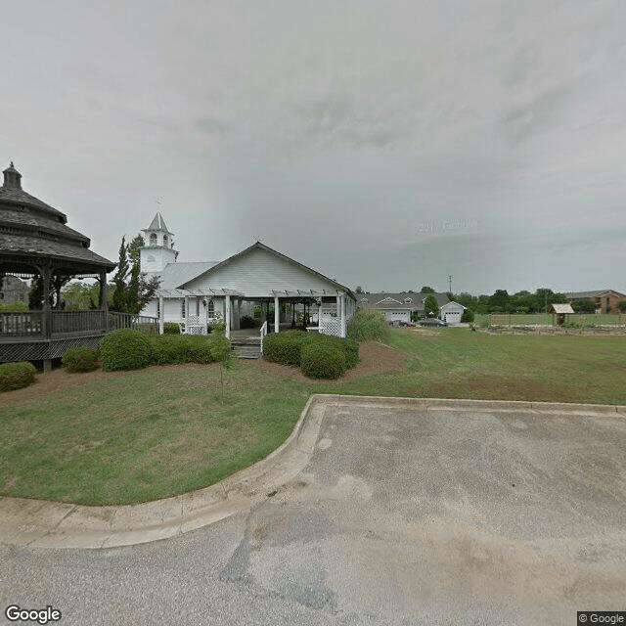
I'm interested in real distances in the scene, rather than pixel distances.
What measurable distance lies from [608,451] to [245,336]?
48.5 feet

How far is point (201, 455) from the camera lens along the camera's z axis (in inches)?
195

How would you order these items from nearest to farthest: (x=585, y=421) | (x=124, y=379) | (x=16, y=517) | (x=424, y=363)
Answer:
(x=16, y=517), (x=585, y=421), (x=124, y=379), (x=424, y=363)

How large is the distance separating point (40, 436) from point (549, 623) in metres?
7.88

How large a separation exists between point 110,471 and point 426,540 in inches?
177

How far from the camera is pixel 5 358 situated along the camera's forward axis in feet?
34.3

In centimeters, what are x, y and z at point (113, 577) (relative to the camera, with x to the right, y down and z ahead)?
(-188, 250, 280)

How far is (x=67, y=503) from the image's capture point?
12.6 feet

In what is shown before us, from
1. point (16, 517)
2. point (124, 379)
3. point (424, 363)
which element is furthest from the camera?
point (424, 363)

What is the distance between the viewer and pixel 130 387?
343 inches

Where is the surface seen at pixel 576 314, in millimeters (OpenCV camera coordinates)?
(70660, 393, 79250)

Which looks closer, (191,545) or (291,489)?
(191,545)

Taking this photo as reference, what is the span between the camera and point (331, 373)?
10.2 metres

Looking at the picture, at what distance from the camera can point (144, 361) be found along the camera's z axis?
11180mm

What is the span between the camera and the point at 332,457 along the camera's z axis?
5.10m

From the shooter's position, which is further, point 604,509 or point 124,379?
point 124,379

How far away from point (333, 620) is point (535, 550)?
2266 mm

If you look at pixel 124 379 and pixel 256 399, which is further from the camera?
pixel 124 379

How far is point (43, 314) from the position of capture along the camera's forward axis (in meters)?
11.1

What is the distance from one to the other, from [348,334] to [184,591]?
16602mm

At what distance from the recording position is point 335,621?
2.36 metres

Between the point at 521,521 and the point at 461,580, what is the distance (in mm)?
1334

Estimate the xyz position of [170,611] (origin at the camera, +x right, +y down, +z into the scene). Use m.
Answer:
(-1.18, 2.48, 2.45)
